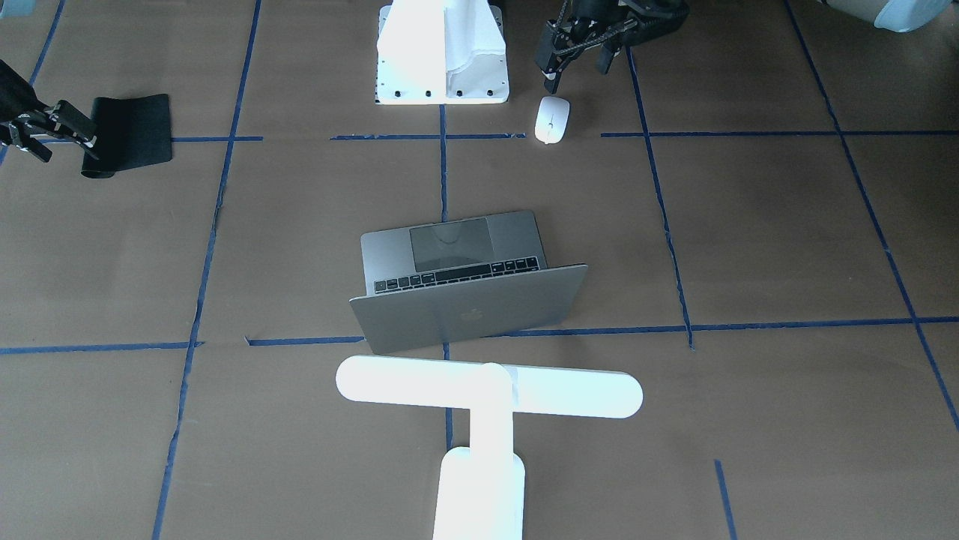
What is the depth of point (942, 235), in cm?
96.3
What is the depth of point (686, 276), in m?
0.894
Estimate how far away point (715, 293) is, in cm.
88.7
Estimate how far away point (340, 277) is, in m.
0.873
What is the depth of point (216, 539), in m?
0.703
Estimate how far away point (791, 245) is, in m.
0.932
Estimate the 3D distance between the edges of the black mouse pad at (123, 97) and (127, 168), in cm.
16.9
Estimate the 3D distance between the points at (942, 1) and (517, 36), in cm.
69.9
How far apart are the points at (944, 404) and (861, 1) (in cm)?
63.1
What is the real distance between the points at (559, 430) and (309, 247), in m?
0.512
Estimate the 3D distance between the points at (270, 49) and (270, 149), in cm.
25.4
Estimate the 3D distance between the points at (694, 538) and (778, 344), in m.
0.341
